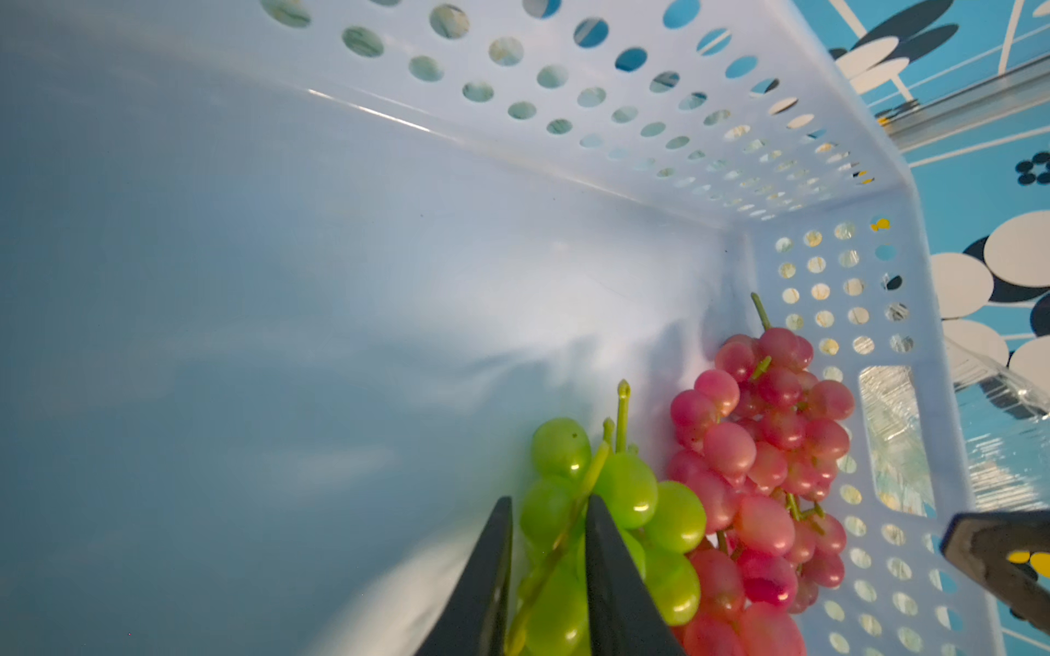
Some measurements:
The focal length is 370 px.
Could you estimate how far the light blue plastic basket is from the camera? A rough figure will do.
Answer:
86 millimetres.
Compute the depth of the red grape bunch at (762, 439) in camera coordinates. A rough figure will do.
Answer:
182 millimetres.
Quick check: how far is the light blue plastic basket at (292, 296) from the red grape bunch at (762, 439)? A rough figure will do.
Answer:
204 millimetres.
